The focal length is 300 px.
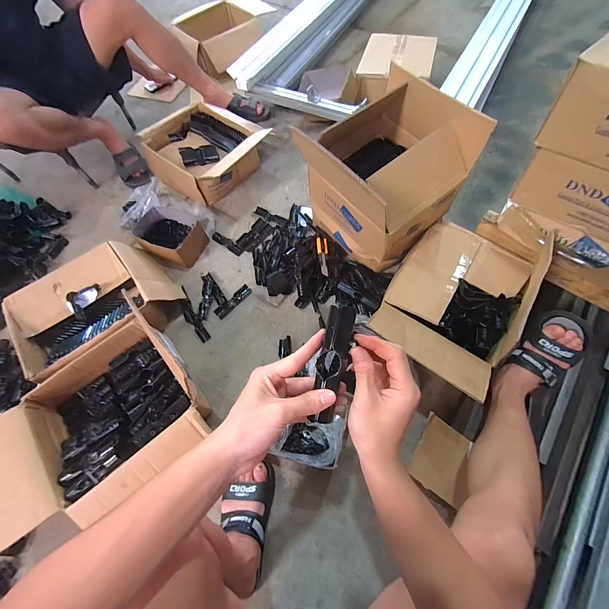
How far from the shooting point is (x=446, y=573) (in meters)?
0.309

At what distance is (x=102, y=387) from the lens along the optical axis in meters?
0.807

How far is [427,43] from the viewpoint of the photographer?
1.202m

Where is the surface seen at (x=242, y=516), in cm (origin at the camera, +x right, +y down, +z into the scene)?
(-12.7, 43.4, 62.0)

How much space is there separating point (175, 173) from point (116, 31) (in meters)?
0.455

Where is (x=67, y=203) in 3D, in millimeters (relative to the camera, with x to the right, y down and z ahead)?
(-948, -404, 1210)

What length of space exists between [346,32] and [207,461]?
204.9 centimetres

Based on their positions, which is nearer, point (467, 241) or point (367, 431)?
point (367, 431)

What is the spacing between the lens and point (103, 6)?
931mm

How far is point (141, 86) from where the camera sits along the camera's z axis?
1470mm

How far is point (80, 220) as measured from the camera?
1.133 meters

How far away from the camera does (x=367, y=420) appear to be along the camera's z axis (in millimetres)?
316

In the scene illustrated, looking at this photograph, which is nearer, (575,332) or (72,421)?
(575,332)

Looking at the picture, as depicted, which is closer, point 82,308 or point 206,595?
point 206,595

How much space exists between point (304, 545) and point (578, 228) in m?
0.885

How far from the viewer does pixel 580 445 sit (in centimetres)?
66.8

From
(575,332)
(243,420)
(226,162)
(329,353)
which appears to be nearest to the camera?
(243,420)

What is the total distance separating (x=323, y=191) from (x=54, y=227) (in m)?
1.051

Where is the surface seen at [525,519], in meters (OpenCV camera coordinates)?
(0.313, 0.304, 0.427)

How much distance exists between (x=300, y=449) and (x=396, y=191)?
2.104ft

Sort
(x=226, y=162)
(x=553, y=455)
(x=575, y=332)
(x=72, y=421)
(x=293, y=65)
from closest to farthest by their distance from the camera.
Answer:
(x=575, y=332) < (x=553, y=455) < (x=72, y=421) < (x=226, y=162) < (x=293, y=65)

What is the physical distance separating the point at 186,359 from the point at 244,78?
1063 mm

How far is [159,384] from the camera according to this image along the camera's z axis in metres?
0.715
